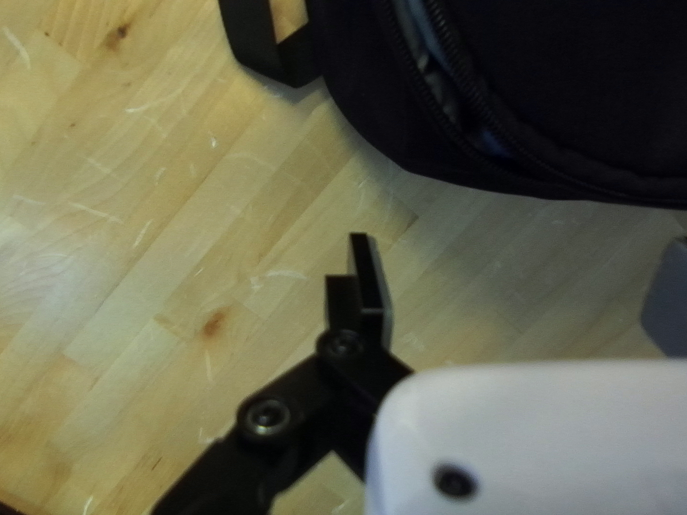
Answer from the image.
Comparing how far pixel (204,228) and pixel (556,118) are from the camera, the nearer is pixel (556,118).
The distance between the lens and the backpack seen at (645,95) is 0.171 meters.
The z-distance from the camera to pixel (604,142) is 0.174 meters.
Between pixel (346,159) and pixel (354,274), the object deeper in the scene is pixel (346,159).
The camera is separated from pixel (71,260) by 0.287 meters.
